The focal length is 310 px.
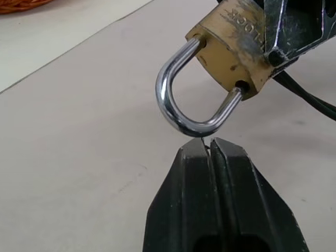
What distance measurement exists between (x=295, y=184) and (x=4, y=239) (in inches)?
7.00

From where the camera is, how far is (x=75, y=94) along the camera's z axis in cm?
28.6

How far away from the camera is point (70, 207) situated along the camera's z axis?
189mm

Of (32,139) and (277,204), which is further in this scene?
(32,139)

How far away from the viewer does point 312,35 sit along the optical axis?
0.095 m

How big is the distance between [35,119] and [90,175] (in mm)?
86

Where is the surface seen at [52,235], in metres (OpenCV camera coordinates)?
(-0.066, 0.062, 0.174)

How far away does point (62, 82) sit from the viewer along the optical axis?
30.4 cm

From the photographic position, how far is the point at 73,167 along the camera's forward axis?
0.215 m

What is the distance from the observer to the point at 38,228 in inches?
7.01

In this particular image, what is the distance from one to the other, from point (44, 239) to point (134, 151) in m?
0.083

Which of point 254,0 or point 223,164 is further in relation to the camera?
point 254,0

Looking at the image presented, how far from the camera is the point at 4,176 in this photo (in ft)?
0.690

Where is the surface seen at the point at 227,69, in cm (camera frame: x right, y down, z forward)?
(2.1, -2.0, 10.7)

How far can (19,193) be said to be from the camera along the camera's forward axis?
19.8 centimetres

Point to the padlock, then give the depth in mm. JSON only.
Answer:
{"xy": [238, 37], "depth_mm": 104}
